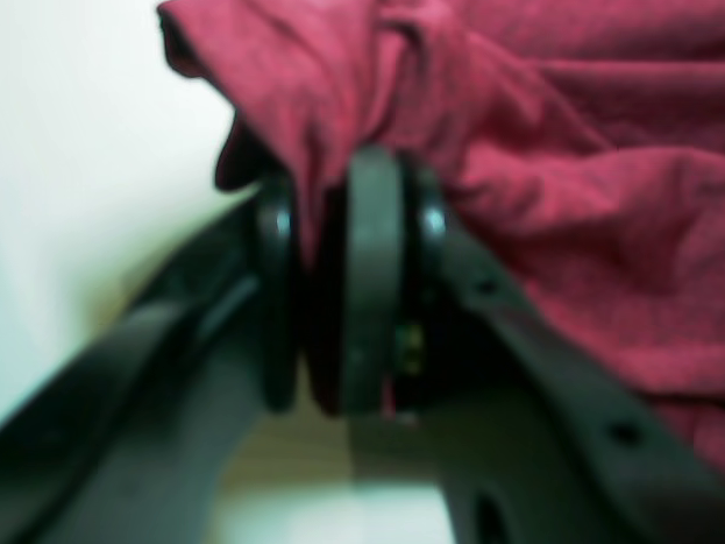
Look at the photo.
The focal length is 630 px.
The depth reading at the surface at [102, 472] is 2.3 inches.
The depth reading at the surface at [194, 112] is 7.6 inches.
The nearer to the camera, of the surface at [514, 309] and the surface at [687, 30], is the surface at [514, 309].
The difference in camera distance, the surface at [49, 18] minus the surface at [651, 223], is 1.2 inches.
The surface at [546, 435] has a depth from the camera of 2.7 inches.
